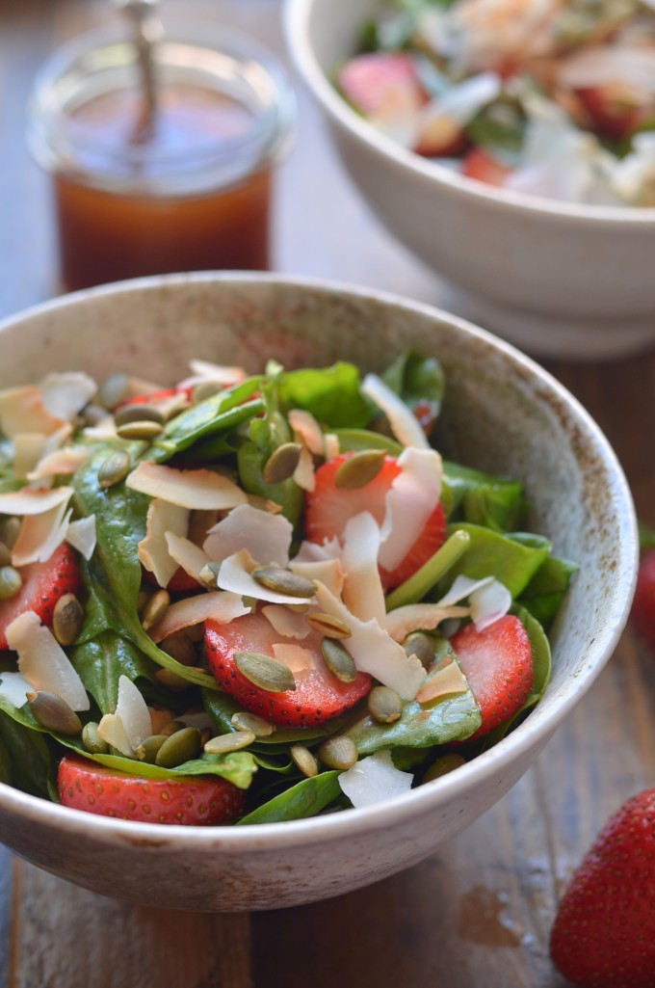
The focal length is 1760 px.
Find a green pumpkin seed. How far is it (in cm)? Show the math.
Pixel: (283, 581)
Edge pixels: (252, 571), (315, 591)
Span in pixels = √((315 − 252)² + (591 − 571)²) = 66 px
Actual span ≈ 1.4 cm
Depth = focal length × actual span / span in pixels = 1760 × 1.4 / 66 = 37.3 cm
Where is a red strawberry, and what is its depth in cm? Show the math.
Pixel: (148, 794)
Edge pixels: (57, 783), (241, 808)
Span in pixels = √((241 − 57)² + (808 − 783)²) = 186 px
Actual span ≈ 3.6 cm
Depth = focal length × actual span / span in pixels = 1760 × 3.6 / 186 = 34.1 cm
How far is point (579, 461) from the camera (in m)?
0.391
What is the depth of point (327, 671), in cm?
36.1
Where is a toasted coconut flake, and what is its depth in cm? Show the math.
Pixel: (409, 504)
Edge pixels: (387, 568), (428, 449)
Span in pixels = √((428 − 387)² + (568 − 449)²) = 126 px
Actual span ≈ 2.7 cm
Depth = focal length × actual span / span in pixels = 1760 × 2.7 / 126 = 37.7 cm
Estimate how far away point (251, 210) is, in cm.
53.1
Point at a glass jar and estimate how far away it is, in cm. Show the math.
Pixel: (164, 163)
Edge pixels: (62, 285), (257, 46)
Span in pixels = √((257 − 62)² + (285 − 46)²) = 308 px
Actual span ≈ 9.3 cm
Depth = focal length × actual span / span in pixels = 1760 × 9.3 / 308 = 53.1 cm
